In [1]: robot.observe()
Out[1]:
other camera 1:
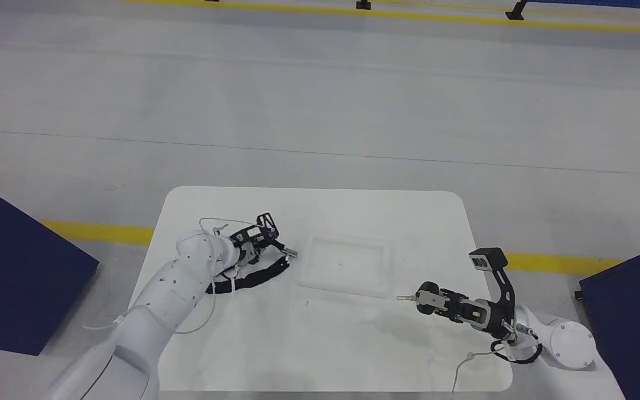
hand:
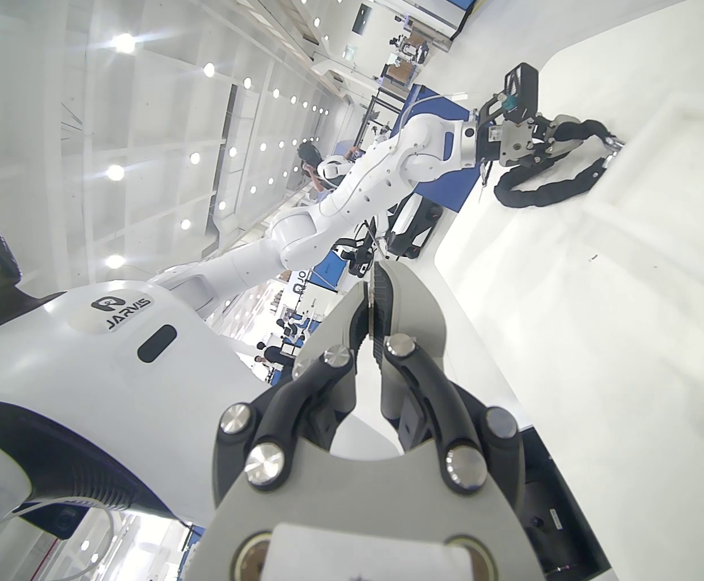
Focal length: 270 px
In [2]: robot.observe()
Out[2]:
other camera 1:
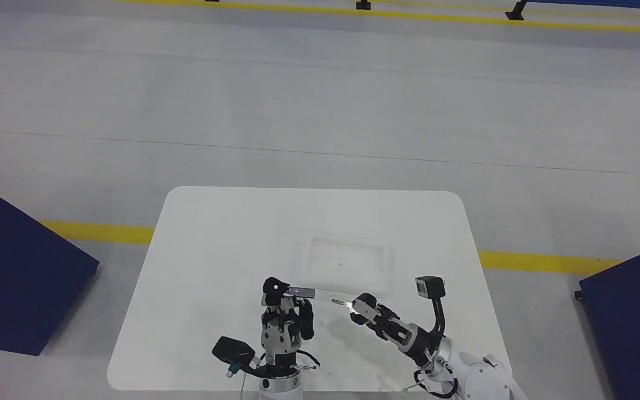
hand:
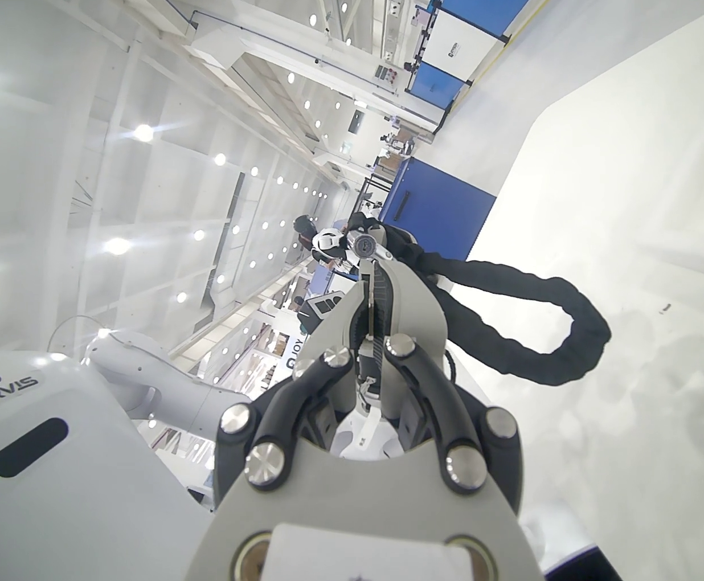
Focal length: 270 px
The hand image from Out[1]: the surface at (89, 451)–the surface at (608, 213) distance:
0.609 meters
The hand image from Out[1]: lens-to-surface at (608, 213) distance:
0.294 meters
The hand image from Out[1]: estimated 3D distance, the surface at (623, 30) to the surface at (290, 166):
6.715 meters
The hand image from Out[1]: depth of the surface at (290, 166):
6.342 meters
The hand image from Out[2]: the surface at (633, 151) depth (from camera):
0.327 meters
